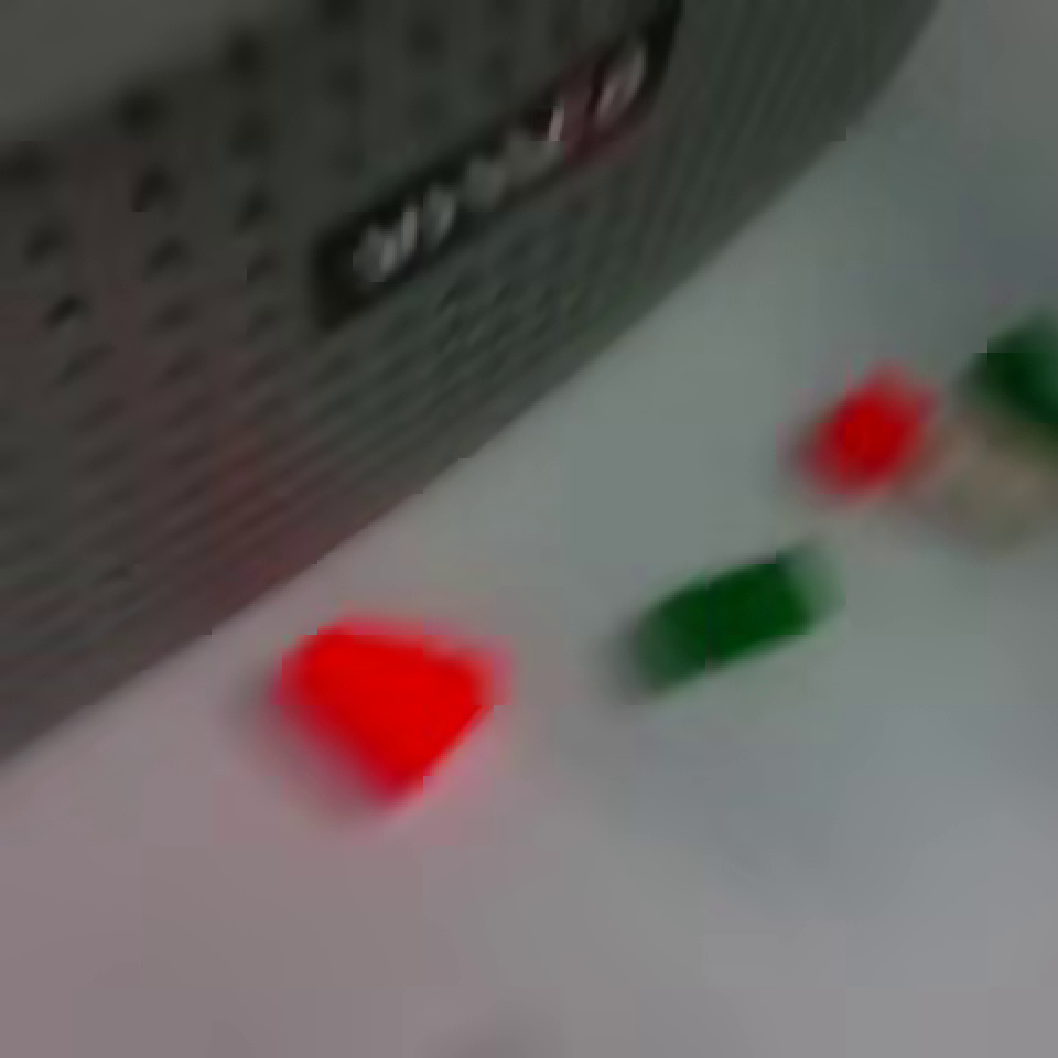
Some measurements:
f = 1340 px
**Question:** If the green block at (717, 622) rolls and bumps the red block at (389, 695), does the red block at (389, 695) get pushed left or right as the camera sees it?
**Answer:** Left

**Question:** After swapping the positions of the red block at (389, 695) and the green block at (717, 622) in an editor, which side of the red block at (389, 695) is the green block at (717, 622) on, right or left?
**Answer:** Left

